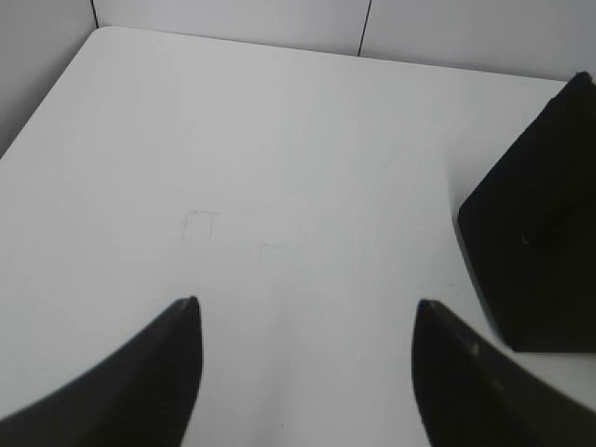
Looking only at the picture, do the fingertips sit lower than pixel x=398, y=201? yes
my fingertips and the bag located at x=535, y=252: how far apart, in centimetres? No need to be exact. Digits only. 25
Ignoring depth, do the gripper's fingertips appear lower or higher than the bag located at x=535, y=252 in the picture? lower
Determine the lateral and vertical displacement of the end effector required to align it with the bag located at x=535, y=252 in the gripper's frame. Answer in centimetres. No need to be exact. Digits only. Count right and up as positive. (16, -6)
